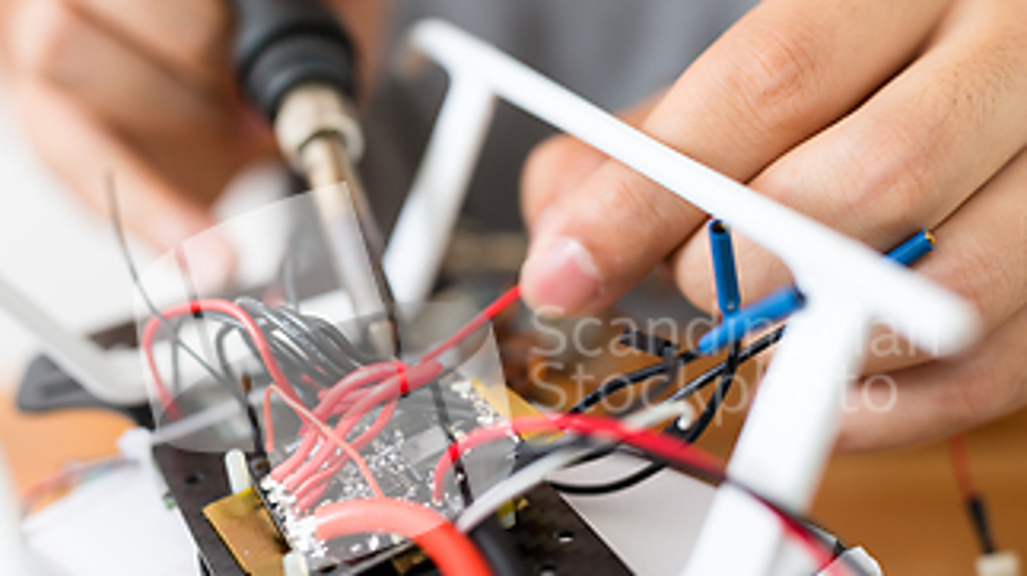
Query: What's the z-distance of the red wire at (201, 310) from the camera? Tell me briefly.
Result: 230 millimeters.
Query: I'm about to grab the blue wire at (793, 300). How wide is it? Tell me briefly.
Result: It's about 4 millimeters across.
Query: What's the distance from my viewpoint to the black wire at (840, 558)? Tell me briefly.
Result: Its depth is about 182 millimeters.
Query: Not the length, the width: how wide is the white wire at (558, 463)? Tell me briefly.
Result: That'd be about 2 millimeters.
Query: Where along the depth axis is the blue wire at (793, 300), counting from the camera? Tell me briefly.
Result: Around 180 millimeters.
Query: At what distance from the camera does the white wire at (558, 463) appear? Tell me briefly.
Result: Roughly 183 millimeters.
